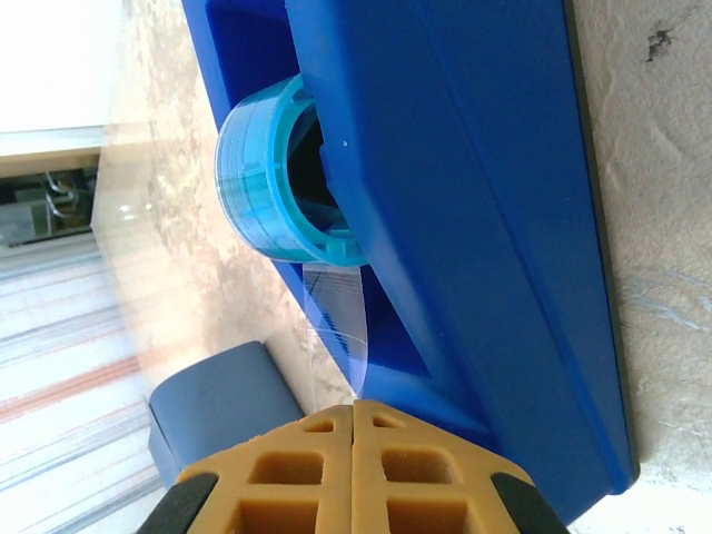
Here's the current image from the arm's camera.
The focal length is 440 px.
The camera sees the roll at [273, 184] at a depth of 72 mm.
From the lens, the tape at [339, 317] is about 102 mm away.
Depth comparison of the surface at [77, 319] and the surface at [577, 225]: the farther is the surface at [77, 319].
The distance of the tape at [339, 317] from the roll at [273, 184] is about 41 mm.
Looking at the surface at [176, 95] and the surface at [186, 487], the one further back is the surface at [176, 95].
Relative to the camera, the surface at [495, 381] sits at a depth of 84 mm.
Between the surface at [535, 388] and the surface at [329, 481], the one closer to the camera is the surface at [329, 481].
